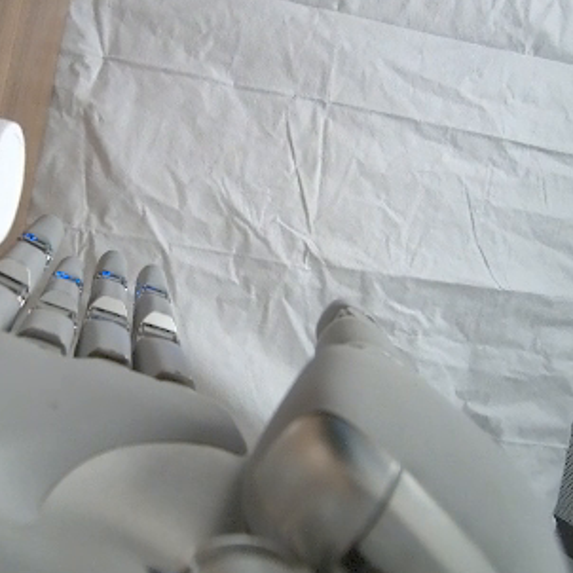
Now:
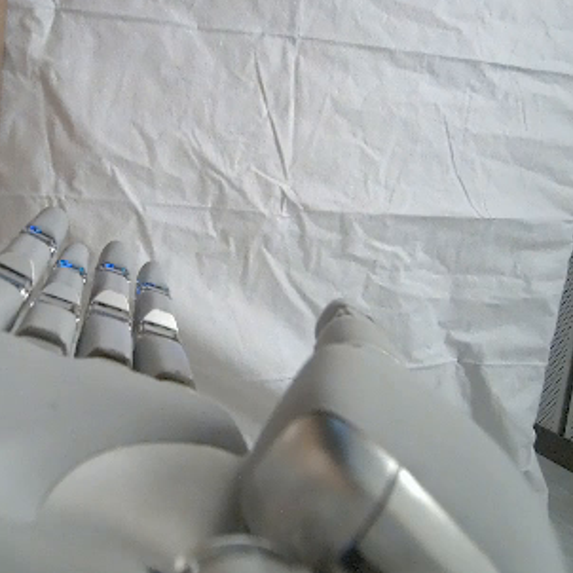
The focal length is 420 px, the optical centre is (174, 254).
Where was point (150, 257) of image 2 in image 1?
[172, 296]
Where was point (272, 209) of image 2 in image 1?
[294, 261]
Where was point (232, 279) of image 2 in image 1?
[250, 327]
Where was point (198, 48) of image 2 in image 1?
[233, 103]
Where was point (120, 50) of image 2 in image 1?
[160, 99]
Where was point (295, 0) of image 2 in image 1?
[327, 68]
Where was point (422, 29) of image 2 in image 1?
[446, 104]
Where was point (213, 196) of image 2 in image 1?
[238, 243]
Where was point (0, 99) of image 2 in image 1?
[45, 134]
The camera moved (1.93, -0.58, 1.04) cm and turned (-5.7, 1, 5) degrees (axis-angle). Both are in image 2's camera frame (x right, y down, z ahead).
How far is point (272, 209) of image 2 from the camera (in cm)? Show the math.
Match in image 1: (294, 261)
Lens distortion: small
With the camera's turn undone = (294, 261) rotated by (5.7, -1, -5) degrees = (285, 209)
Shift in x = 285 - 272 = 13 px
Pixels from centre = 285 - 174 = 111 px
Depth = (focal length · move right - pixels from centre · move ahead) / shift = (420 · 1.93 - 111 · 1.04) / 13 = (810.6 - 115.44) / 13 = 695.16 / 13 = 53.5 cm
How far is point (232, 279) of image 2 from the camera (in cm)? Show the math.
Match in image 1: (250, 327)
Lens distortion: small, but non-square pixels can throw off triangulation
Estimated depth ≈ 53.8 cm
